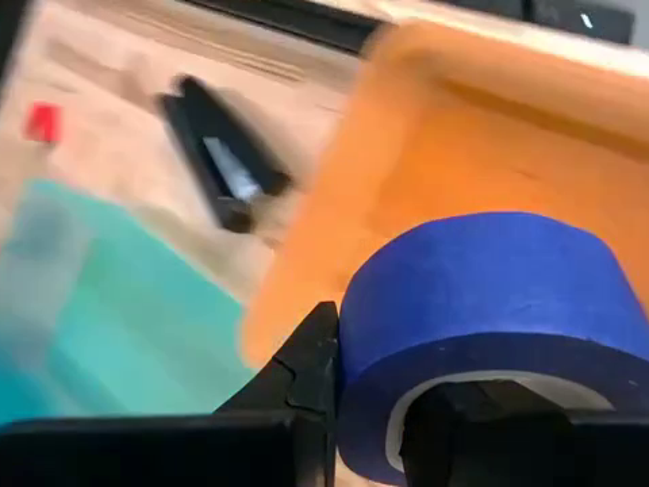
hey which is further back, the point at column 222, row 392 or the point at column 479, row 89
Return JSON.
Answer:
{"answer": "point at column 222, row 392"}
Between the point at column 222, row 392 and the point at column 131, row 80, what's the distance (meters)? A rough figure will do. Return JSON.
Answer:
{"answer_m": 0.28}
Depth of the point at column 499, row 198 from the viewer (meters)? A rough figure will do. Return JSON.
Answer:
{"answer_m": 0.24}
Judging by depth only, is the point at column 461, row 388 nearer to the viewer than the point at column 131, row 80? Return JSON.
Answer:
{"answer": true}
